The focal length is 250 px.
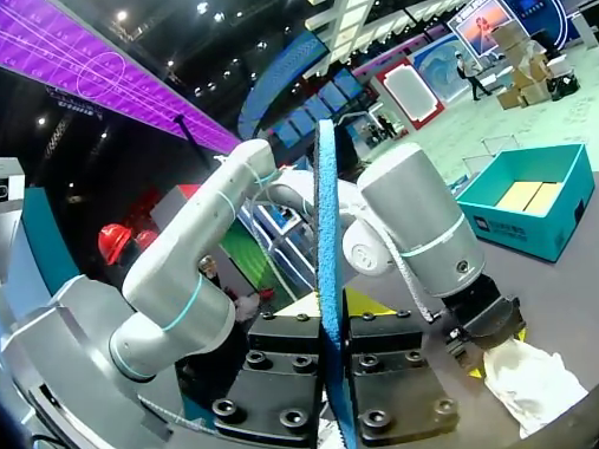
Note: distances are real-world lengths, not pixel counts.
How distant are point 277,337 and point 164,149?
8.76 meters

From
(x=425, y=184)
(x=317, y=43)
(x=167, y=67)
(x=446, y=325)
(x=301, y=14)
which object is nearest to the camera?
(x=425, y=184)

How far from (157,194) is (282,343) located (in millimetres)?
8010

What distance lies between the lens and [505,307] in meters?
0.22

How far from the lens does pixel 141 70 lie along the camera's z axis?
4368mm

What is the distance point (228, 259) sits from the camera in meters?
4.97

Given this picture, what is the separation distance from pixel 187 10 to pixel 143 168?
4808 mm

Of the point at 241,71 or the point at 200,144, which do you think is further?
the point at 200,144

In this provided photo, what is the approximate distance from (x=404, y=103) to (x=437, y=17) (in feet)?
13.73

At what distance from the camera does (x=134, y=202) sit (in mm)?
6308

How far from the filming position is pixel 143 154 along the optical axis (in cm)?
676.5

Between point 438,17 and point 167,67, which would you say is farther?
point 438,17

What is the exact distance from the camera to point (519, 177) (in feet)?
2.04

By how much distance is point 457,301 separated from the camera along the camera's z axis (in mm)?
264

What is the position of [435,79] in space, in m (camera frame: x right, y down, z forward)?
(4.269, -4.632, 6.199)

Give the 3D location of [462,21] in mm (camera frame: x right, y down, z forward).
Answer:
(4842, -6237, 4562)

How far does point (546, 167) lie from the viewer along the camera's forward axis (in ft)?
1.54

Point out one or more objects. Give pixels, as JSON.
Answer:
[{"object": "shoe", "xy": [531, 382]}]
